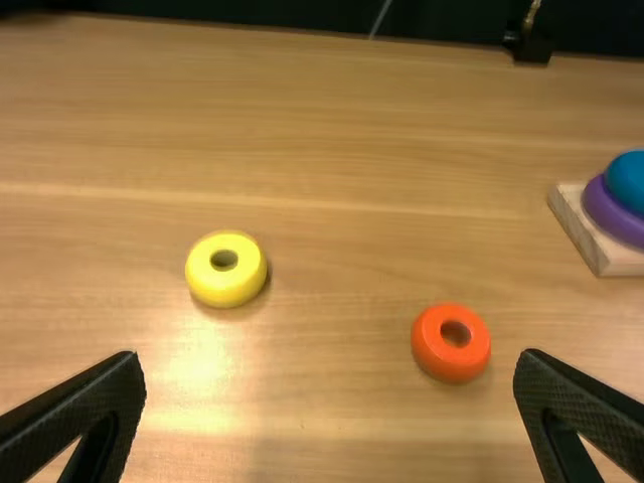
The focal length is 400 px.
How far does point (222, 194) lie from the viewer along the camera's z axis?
304 millimetres

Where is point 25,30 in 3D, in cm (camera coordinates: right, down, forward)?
(-36.7, -25.6, 47.8)

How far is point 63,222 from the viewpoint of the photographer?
27.2 cm

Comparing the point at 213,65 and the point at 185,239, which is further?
the point at 213,65

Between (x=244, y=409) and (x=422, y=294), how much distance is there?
0.420ft

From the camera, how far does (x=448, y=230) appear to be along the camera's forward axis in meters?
0.30

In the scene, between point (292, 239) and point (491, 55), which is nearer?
point (292, 239)

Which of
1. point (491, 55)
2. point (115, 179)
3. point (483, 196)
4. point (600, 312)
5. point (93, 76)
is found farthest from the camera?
point (491, 55)

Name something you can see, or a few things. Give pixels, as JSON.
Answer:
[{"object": "purple ring", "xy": [608, 216]}]

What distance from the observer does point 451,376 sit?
0.20 m

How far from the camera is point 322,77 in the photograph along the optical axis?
17.83 inches

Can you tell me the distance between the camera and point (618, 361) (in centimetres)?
23.0

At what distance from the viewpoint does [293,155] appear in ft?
1.13

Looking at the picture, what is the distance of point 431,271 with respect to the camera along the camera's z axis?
0.27 metres

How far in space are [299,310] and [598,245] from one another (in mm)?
210

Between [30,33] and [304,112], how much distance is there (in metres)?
0.37

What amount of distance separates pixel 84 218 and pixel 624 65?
0.69 metres

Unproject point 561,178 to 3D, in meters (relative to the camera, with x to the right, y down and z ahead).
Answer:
(0.214, -0.055, 0.354)
